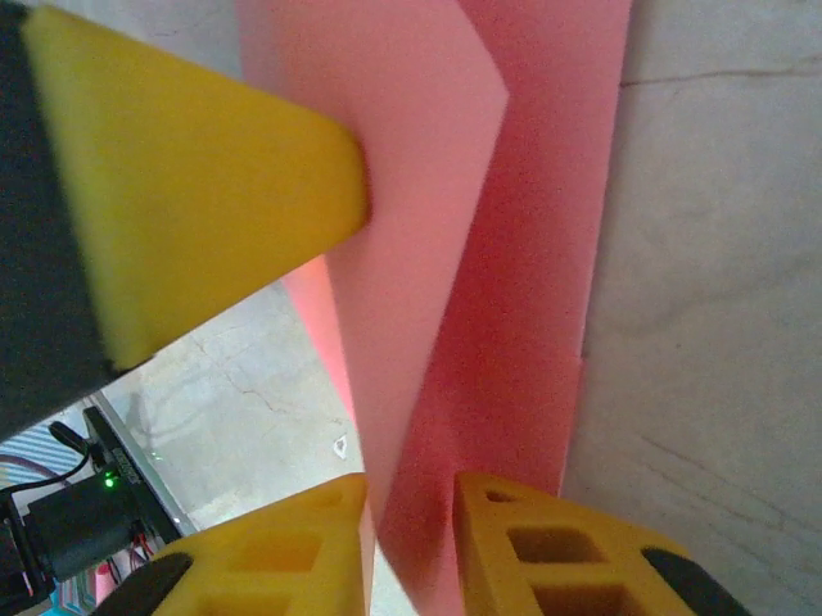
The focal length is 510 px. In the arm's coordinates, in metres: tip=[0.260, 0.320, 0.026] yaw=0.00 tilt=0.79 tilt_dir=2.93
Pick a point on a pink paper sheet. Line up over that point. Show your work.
Pink paper sheet: at (483, 398)
Spot straight below the gripper: (445, 478)
Offset right in the picture ≈ 0.006 m
Offset up in the picture ≈ 0.018 m
Picture right, in the arm's axes = (cos(yaw), sin(yaw)) = (cos(0.00), sin(0.00)) = (1.000, 0.000)
Picture up, in the arm's axes = (-sin(yaw), cos(yaw)) = (0.000, 1.000)
Move = offset right × picture right + offset up × picture up = 0.006 × (1.000, 0.000) + 0.018 × (0.000, 1.000) = (0.006, 0.018) m
Goal = tip + move = (0.260, 0.320) + (0.006, 0.018) = (0.266, 0.338) m
Length of the move = √(0.006² + 0.018²) = 0.019 m
Already lined up (within 0.02 m)? 0.019 < 0.02, so yes
